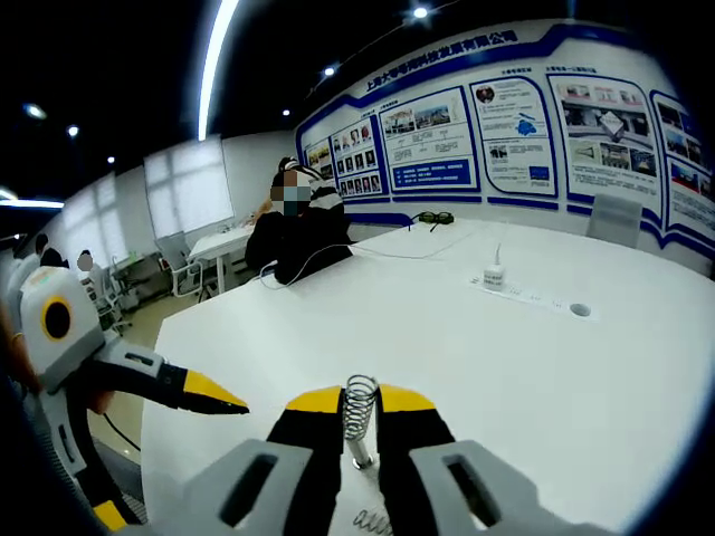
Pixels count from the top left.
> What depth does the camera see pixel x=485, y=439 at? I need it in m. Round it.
About 0.14 m from the camera.
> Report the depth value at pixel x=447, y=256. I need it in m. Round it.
Roughly 0.57 m from the viewpoint.
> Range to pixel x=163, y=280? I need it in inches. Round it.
124 in, roughly.
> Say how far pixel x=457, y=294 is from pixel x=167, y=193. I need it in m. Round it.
Just about 4.84 m.
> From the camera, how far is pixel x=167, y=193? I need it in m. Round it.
3.02 m.
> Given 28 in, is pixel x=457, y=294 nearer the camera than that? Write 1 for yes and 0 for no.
1
